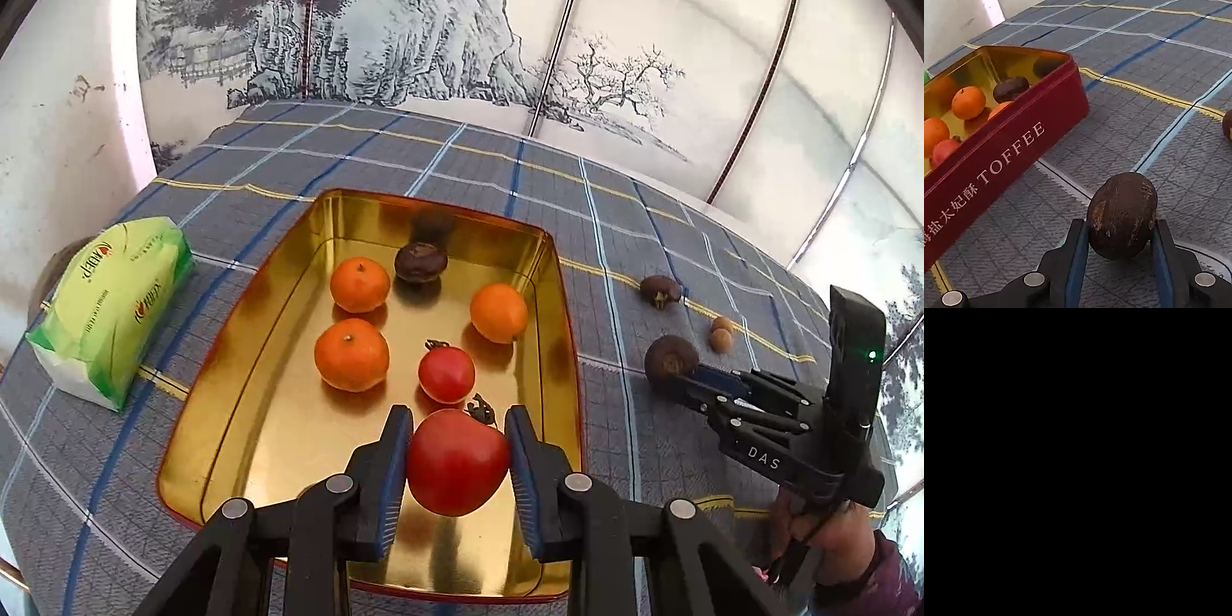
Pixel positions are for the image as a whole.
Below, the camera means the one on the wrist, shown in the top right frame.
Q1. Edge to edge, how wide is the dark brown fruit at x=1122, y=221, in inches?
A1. 1.2 inches

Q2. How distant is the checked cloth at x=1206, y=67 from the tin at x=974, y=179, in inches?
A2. 9.0 inches

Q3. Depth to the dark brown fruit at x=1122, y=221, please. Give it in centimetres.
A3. 10.7 centimetres

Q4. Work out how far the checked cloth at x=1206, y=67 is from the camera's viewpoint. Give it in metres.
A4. 0.255 metres

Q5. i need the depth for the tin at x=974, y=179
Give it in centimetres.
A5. 16.0 centimetres

